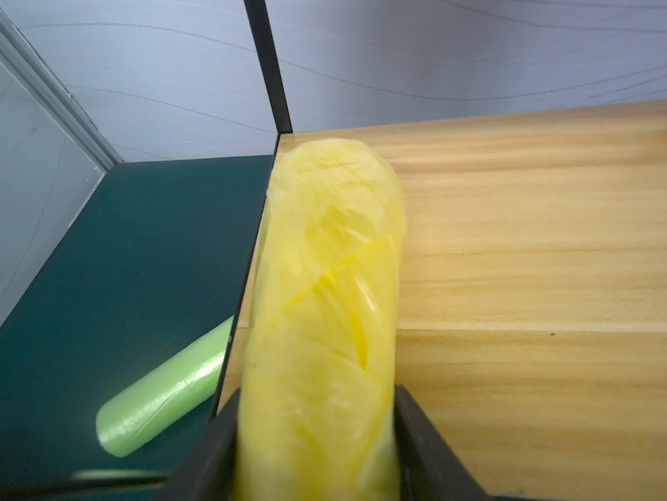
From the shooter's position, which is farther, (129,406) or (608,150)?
(129,406)

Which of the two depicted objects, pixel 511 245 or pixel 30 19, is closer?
pixel 511 245

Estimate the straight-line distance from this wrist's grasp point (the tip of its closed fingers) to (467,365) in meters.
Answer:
0.063

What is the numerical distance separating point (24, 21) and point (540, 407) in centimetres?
67.6

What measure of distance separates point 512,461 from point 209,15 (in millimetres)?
510

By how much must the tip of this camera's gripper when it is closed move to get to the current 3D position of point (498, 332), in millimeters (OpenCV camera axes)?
(72, -17, 31)

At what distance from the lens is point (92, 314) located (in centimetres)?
34.6

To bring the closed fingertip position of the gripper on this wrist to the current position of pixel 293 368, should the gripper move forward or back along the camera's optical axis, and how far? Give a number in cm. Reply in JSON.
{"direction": "back", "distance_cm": 2.4}

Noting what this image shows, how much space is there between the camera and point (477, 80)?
412mm

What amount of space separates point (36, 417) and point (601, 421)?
1.524 feet

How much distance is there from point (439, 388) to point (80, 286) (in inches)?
18.78

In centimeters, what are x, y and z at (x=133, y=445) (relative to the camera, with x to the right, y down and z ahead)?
(-18.5, 16.7, 24.7)

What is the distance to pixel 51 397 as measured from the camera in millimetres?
291

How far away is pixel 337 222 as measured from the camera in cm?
9.3

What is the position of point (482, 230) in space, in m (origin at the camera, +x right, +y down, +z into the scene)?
(0.077, -0.010, 0.153)

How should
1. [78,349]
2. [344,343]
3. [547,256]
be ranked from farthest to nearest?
[78,349], [547,256], [344,343]

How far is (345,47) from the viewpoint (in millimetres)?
399

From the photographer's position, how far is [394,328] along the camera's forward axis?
9.1 centimetres

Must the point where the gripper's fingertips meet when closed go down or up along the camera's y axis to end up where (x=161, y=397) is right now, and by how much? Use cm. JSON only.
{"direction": "down", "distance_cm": 7.9}

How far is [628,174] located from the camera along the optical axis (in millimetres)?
167

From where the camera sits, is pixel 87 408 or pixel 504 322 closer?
pixel 504 322

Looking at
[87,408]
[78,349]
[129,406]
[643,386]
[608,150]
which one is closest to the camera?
[643,386]

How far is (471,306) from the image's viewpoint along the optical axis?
13.2 cm

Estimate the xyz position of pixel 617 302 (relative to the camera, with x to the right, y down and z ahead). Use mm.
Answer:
(120, 21, 129)

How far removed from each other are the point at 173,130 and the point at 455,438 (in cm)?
58.4

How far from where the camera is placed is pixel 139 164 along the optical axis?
1.738ft

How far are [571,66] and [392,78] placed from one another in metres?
0.228
